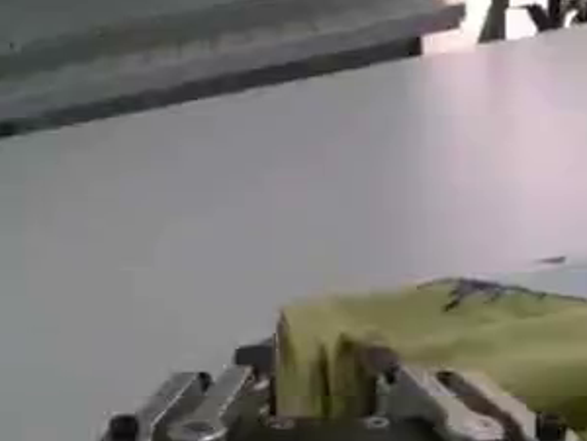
what is distance of the point at (210, 67) to the camera
Roughly is fine. Don't use digits.
Answer:
Forty-one inches
How far does the point at (175, 367) lie from the point of view of this shot? Roughly is fine. Don't use digits.
Answer:
Eleven inches
Which is nearer to us in this shot, the point at (40, 361) or the point at (92, 218)?
Answer:
The point at (40, 361)
For this image, determine the depth of the point at (282, 110). Roughly is fine. Don't use digits.
Answer:
Twenty-two inches
What's the range from the camera to the point at (521, 365)? Roughly is fine. Don't use digits.
Answer:
Nine inches
